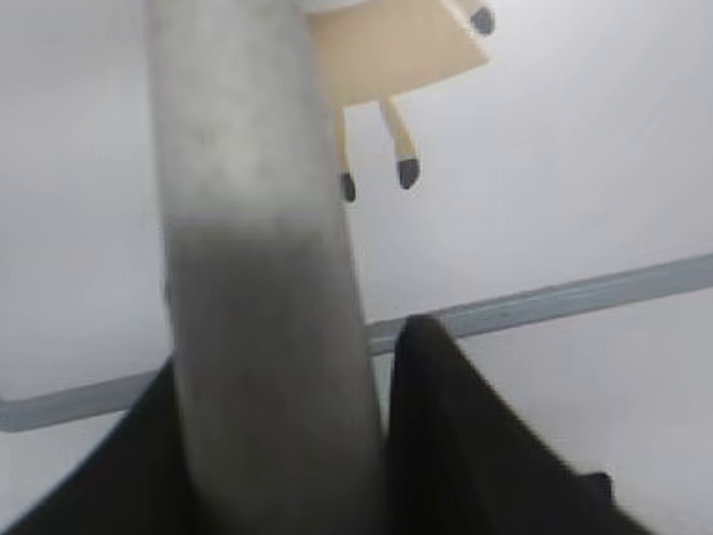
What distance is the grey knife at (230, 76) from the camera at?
around 8.4 cm
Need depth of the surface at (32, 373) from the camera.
around 23.9 cm
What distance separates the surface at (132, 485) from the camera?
around 8.1 cm
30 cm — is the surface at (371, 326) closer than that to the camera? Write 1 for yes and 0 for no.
1
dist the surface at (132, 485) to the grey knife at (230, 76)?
around 3.8 cm
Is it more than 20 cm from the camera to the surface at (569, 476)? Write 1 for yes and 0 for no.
0
